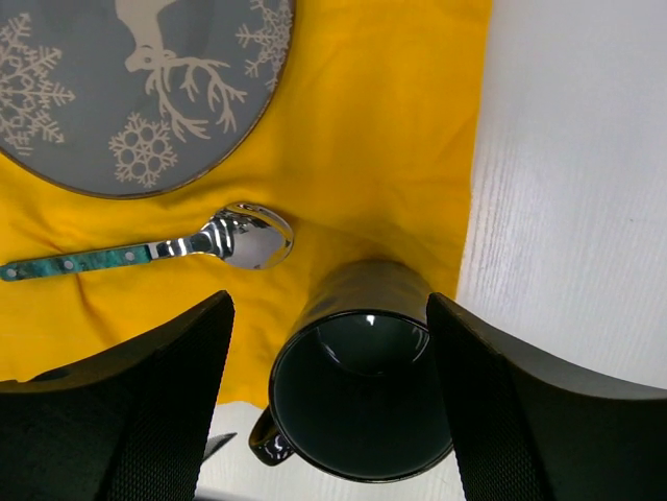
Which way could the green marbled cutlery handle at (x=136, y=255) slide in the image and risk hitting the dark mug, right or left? right
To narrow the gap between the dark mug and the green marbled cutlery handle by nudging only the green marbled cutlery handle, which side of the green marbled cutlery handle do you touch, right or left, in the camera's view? left
